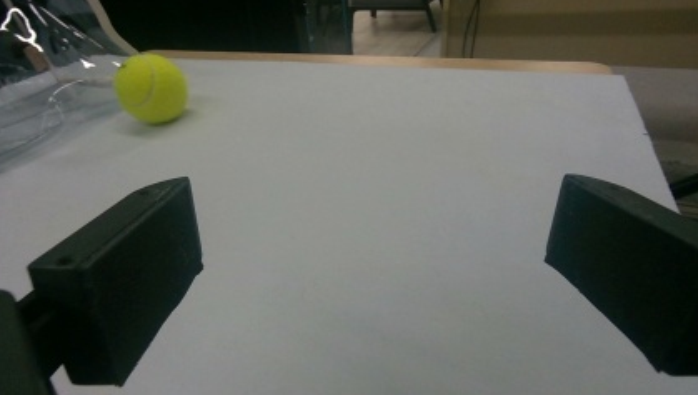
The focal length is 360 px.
1. depth of the spot at (568, 27)
approximately 1.214 meters
2. Determine the distance from the spot at (314, 15) to the spot at (140, 72).
approximately 1.285 meters
3. Tell me how far into the scene the spot at (570, 112) sits, measured from the camera.
approximately 0.297 meters
4. Is the spot at (205, 355) nearer than 0.39 meters to the camera or not?
yes
5. How far away does the spot at (140, 72) sit from the point where this was shot?
approximately 0.336 meters
6. How far would I have to move to get from the spot at (205, 355) to the spot at (393, 34) in a straight line?
approximately 2.682 meters
